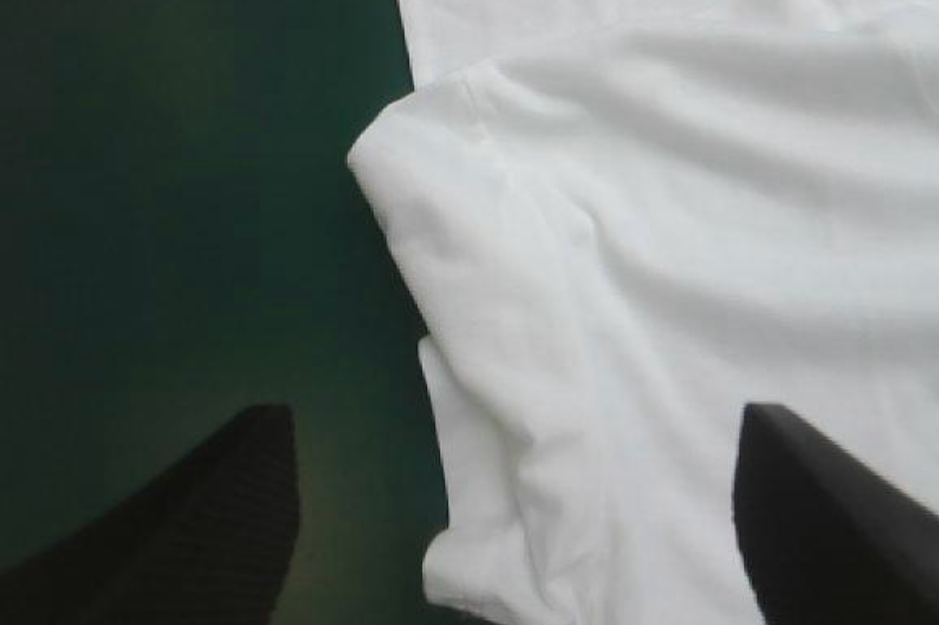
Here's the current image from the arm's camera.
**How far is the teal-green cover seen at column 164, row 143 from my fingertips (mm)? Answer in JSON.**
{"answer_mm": 282}

